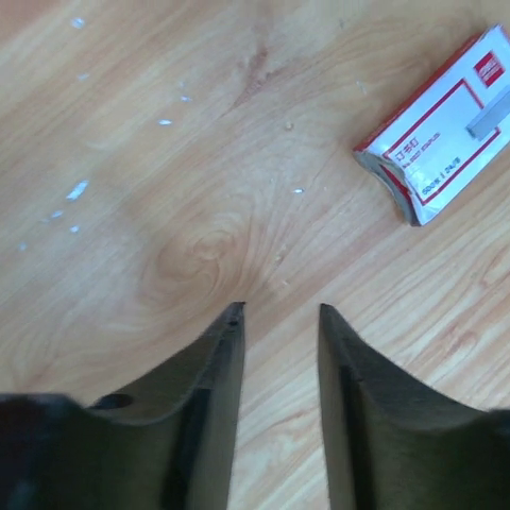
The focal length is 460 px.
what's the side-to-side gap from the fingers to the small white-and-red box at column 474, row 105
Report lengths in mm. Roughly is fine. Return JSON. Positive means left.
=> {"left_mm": -73}
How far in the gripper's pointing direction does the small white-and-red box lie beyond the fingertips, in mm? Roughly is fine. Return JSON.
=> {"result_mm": 74}
